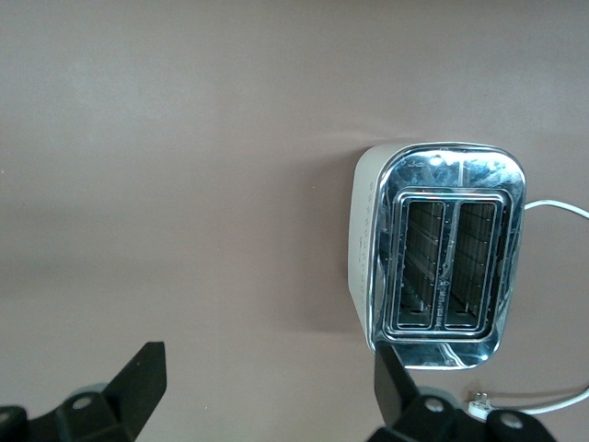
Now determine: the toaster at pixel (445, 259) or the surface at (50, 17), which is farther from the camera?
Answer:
surface at (50, 17)
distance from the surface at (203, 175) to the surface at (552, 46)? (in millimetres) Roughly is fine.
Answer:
523
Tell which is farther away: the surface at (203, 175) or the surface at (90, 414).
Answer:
surface at (203, 175)
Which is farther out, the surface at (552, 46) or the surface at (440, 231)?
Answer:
surface at (552, 46)
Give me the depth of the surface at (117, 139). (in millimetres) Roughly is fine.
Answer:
516
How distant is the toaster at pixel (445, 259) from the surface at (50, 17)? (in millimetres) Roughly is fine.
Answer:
597
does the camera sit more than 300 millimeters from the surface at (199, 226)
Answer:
yep
